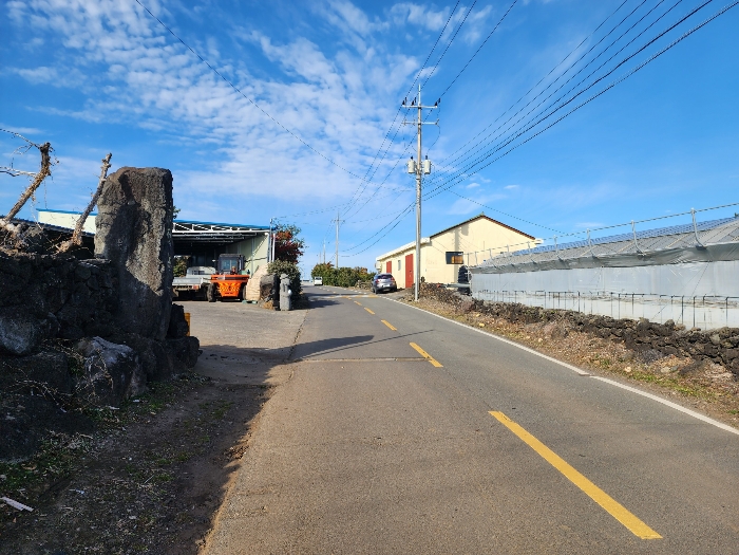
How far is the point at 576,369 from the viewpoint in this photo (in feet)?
32.1

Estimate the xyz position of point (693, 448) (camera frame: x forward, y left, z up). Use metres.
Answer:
(5.19, -3.27, -1.73)

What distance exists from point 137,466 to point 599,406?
564 cm

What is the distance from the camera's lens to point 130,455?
489 centimetres

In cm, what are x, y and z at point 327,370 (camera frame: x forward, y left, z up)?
(946, 77, -171)

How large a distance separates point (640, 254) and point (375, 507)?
35.2ft

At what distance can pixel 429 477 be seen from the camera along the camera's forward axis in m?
4.39

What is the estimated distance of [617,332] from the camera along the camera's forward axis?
39.0 feet

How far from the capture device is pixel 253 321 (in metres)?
18.7

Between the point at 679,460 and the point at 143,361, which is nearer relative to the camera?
the point at 679,460

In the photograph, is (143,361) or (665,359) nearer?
(143,361)

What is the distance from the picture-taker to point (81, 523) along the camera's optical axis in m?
3.54

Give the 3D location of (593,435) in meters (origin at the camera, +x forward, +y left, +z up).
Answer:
(5.59, -2.44, -1.71)

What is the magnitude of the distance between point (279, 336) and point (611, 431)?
35.3 feet

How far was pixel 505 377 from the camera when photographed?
8.72 m

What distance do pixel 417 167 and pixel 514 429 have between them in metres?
28.0

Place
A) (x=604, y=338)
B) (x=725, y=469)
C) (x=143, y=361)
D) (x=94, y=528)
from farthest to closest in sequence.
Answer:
(x=604, y=338)
(x=143, y=361)
(x=725, y=469)
(x=94, y=528)

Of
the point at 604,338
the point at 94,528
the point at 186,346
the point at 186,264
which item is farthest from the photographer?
the point at 186,264

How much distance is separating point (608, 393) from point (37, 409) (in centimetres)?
725

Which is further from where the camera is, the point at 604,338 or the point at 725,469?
the point at 604,338

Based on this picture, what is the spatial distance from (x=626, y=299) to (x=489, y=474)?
9.59 m

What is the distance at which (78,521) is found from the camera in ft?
11.7

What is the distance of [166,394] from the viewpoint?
7.02 m
